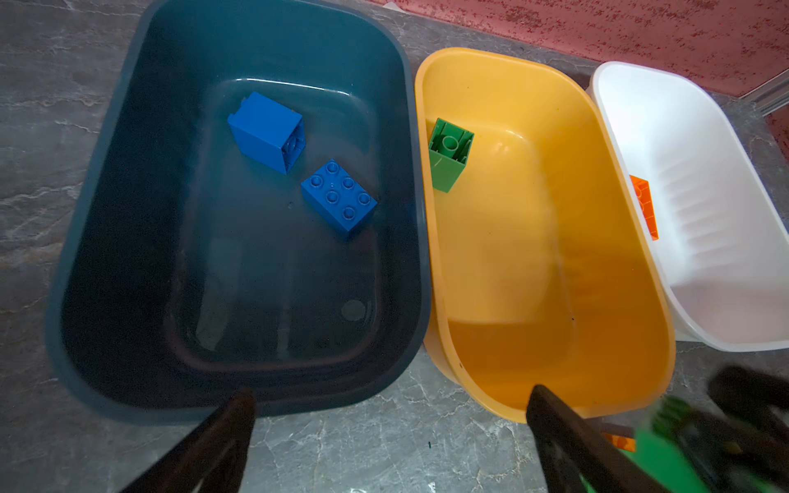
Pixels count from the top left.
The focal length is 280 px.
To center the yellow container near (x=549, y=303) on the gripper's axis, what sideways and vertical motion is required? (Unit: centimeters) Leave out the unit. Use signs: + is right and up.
+13.7, -6.0
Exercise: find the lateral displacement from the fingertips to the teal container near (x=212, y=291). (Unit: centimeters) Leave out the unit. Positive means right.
-11.5
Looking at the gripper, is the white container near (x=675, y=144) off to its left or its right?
right
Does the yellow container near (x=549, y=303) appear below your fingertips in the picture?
no
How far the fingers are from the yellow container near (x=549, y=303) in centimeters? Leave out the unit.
19.6
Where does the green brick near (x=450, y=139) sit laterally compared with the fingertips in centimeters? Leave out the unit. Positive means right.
+4.9
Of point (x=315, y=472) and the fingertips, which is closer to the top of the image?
the fingertips
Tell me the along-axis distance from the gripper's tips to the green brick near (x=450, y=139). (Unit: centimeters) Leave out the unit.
16.7
